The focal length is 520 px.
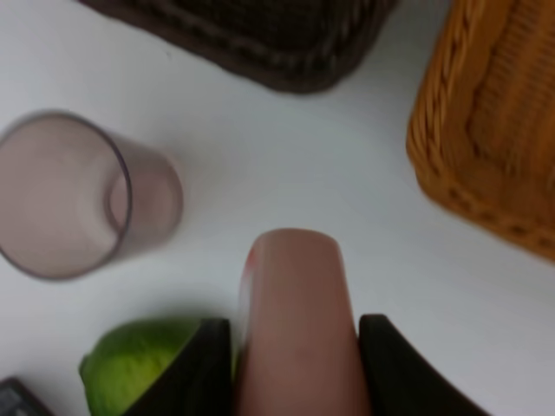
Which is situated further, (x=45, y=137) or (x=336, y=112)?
(x=336, y=112)

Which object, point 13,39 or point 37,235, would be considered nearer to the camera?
point 37,235

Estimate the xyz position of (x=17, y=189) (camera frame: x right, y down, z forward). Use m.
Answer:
(-0.123, -0.011, 0.252)

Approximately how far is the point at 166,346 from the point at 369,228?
139mm

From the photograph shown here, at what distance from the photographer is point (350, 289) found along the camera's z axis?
32.3 cm

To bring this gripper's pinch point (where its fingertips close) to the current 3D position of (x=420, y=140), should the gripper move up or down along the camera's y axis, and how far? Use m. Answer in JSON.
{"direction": "up", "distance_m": 0.066}

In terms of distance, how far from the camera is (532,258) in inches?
12.45

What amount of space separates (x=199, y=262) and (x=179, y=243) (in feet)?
0.06

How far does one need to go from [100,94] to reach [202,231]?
108 mm

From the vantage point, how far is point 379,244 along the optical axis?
0.32 metres

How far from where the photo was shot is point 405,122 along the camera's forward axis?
321 mm

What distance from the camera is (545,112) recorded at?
1.002ft

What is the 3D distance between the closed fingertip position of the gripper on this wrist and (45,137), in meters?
0.18

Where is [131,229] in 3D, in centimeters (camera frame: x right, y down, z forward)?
(-6.4, 0.8, 23.1)

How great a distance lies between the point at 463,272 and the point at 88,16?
28.3 centimetres

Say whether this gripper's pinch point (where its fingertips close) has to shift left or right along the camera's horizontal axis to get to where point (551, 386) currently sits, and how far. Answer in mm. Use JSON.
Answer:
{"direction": "right", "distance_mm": 41}

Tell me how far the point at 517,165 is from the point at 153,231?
210 mm

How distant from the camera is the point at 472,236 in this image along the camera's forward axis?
318 millimetres

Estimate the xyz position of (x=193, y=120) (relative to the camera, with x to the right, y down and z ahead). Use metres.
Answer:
(-0.051, -0.058, 0.329)

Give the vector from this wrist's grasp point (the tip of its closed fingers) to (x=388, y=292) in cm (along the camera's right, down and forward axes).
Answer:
(6.5, 1.9, 20.2)

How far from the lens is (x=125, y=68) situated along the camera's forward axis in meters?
0.33

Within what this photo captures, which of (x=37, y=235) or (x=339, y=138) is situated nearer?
(x=37, y=235)

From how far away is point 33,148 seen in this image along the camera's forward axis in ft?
0.81

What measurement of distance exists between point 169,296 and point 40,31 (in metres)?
0.19

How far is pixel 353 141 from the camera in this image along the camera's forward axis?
0.32m
